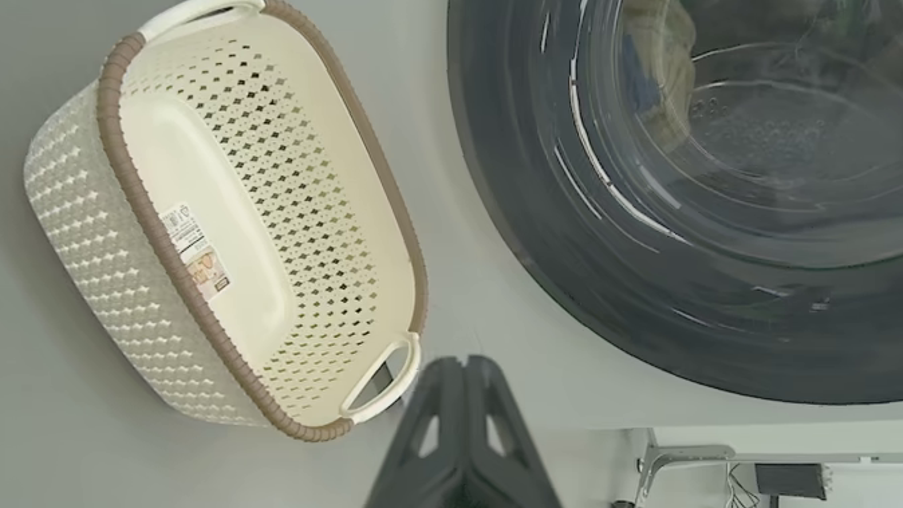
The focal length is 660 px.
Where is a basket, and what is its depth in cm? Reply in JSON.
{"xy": [213, 196], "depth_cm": 54.4}
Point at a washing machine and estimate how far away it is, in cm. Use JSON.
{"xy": [839, 91], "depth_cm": 43.6}
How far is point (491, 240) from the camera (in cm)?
55.6
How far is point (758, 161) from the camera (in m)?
0.472
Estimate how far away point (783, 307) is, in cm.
45.2
